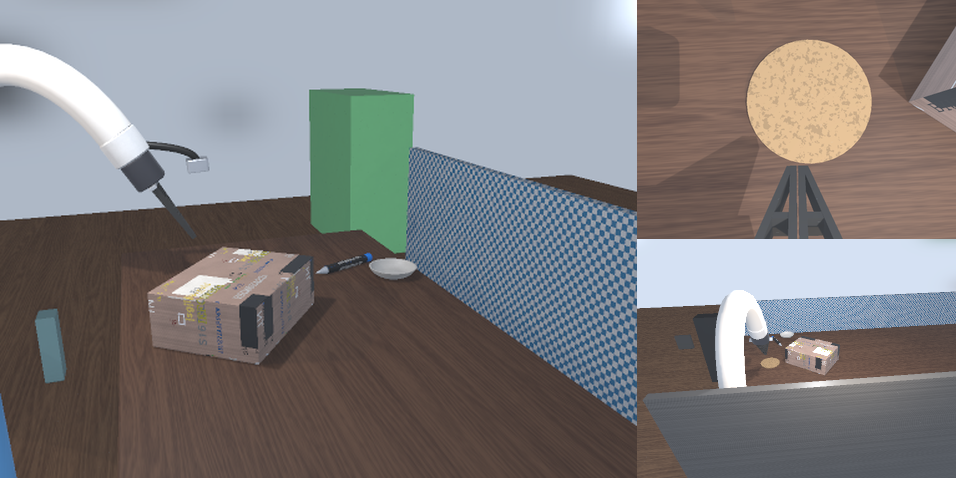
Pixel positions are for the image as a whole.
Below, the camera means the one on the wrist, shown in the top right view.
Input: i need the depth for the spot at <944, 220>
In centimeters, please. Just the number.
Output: 20
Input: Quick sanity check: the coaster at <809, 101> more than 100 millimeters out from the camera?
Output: yep
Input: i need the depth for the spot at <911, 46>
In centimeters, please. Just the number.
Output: 21
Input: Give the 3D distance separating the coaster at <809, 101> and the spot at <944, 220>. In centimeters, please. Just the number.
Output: 14
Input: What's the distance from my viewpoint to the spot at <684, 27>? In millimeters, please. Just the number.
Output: 210
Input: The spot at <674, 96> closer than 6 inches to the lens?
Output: nope
